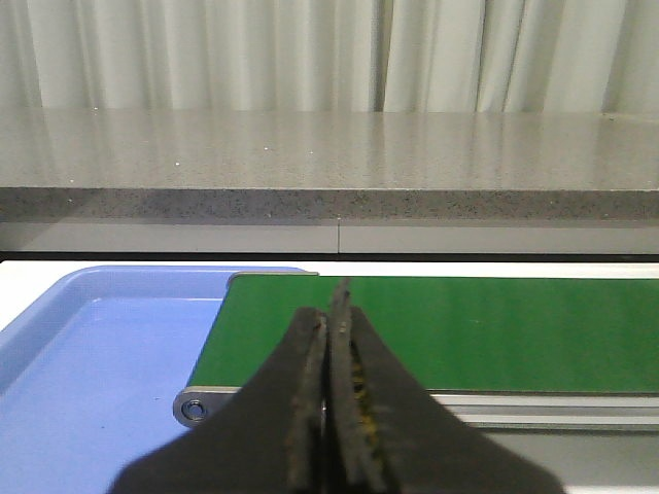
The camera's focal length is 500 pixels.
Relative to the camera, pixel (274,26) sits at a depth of 114.7 centimetres.
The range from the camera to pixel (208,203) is 60.6 centimetres.
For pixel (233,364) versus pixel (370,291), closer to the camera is pixel (233,364).
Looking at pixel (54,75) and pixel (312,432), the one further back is pixel (54,75).
